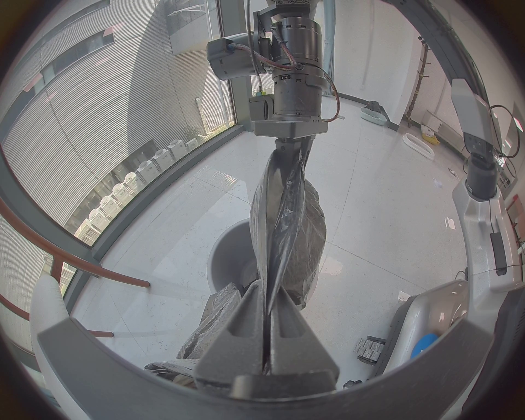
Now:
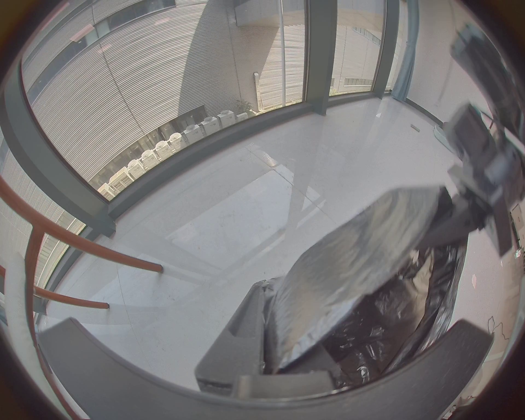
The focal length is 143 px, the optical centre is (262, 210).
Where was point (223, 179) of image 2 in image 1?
[181, 204]
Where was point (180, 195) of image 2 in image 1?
[150, 225]
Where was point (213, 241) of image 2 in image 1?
[184, 251]
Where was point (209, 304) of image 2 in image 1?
[191, 297]
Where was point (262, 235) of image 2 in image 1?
[217, 236]
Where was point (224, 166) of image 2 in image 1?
[179, 194]
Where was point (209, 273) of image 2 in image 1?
[186, 275]
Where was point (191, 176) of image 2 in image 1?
[155, 209]
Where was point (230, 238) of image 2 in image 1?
[195, 245]
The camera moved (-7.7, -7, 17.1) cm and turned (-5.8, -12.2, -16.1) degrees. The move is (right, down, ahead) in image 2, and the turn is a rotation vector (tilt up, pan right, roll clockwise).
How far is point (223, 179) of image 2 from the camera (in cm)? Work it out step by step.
Match in image 1: (181, 204)
Lens distortion: too large to triangulate
Depth by eye ~ 62.6 cm
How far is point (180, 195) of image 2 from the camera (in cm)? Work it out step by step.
Match in image 1: (150, 225)
Lens distortion: too large to triangulate
Depth by eye ~ 59.9 cm
